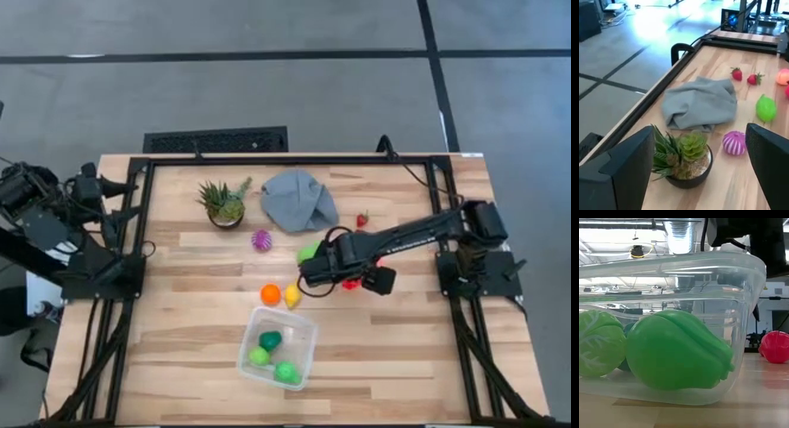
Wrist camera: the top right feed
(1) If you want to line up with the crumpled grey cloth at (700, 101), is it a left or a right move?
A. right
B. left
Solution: A
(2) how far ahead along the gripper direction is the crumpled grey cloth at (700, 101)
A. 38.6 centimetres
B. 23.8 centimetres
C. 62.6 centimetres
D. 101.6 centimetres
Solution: A
